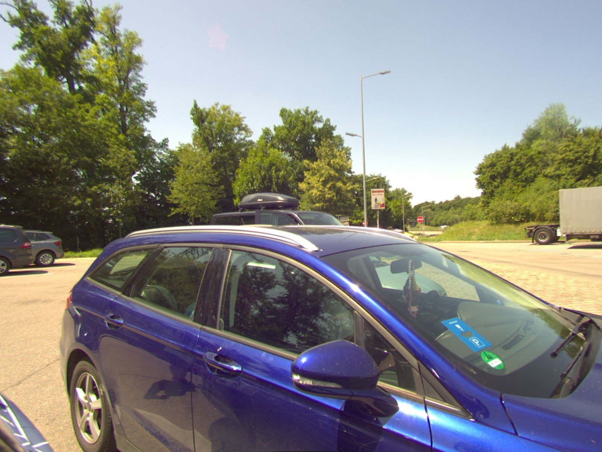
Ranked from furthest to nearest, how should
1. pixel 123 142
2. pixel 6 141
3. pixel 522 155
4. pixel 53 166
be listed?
pixel 522 155, pixel 123 142, pixel 53 166, pixel 6 141

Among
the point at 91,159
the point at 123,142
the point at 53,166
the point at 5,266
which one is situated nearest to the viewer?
the point at 5,266

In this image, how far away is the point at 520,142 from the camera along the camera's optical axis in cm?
5792

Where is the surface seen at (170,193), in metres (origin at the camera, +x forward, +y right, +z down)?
(38.08, -13.11, -3.20)

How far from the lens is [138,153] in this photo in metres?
36.1

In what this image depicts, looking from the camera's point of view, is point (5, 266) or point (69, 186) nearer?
point (5, 266)

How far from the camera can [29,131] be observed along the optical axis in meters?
27.5

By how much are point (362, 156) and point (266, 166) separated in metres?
10.7

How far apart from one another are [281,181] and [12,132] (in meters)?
20.0

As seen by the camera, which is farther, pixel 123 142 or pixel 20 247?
pixel 123 142

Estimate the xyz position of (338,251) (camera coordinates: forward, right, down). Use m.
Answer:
(2.50, 0.25, 0.17)

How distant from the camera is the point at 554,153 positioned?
4339 centimetres

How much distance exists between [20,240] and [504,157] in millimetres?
48240

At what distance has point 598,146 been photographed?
33316 millimetres

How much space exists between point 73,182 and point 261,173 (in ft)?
48.9

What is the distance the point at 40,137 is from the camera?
26.9m

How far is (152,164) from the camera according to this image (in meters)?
39.3

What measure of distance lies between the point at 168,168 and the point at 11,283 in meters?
30.2

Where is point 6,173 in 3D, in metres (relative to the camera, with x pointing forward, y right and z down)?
(23.16, -17.91, -3.13)

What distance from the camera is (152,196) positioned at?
42252 mm

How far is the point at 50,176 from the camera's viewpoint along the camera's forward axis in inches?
1049

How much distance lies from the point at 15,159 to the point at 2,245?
18114 mm

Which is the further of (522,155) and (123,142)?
(522,155)
